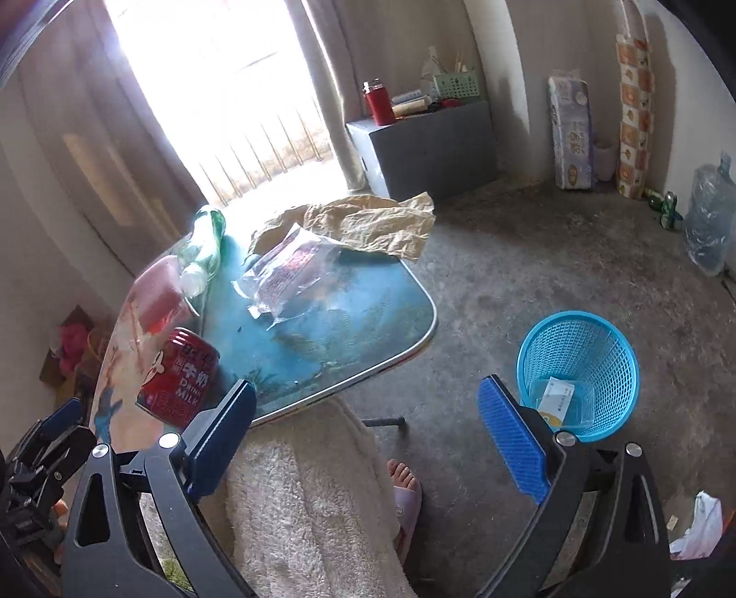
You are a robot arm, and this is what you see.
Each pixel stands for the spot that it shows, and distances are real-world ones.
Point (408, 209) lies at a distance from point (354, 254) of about 9.3 centimetres.
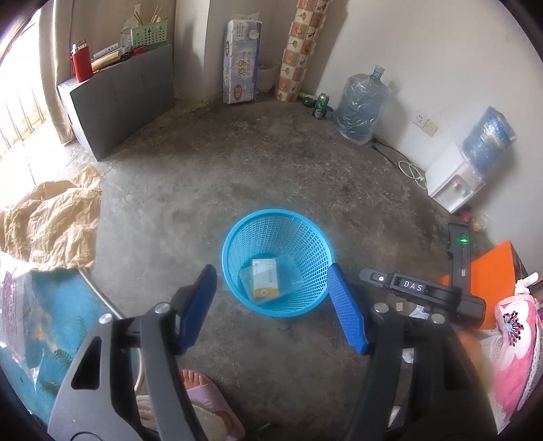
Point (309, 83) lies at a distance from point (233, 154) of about 84.5 centimetres.
